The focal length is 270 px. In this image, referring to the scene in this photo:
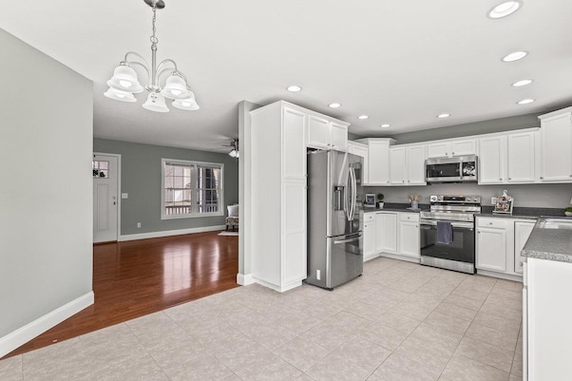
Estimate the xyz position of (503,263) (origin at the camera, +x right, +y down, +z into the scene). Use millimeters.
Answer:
(3093, 1040, 3827)

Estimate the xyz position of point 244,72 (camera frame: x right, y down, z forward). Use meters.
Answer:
(-0.43, -1.22, 2.80)

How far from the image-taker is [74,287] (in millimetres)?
2829

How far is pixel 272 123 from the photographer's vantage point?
3.41 meters

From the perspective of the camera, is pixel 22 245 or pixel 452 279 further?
pixel 452 279

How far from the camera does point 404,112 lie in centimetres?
413

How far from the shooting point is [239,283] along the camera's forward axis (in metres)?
3.64

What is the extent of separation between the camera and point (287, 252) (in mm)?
3382

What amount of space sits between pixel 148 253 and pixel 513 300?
589 centimetres

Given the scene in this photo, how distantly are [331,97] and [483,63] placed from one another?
160 centimetres

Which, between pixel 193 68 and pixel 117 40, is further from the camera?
pixel 193 68

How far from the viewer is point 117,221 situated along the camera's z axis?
6690 mm

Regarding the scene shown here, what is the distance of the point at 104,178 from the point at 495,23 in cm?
751

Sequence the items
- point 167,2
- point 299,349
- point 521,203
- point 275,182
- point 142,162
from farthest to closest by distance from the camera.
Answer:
point 142,162
point 521,203
point 275,182
point 299,349
point 167,2

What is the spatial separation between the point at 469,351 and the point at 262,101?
339cm

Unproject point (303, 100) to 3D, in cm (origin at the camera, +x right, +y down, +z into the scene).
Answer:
(24, -121, 361)

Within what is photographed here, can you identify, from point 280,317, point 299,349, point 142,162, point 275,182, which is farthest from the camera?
point 142,162

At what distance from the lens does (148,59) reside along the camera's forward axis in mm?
2494

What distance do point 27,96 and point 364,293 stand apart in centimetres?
390

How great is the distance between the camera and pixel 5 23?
78.2 inches

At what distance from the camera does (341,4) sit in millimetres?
1767

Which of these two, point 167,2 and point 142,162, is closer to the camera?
point 167,2

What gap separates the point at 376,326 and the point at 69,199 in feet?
10.7
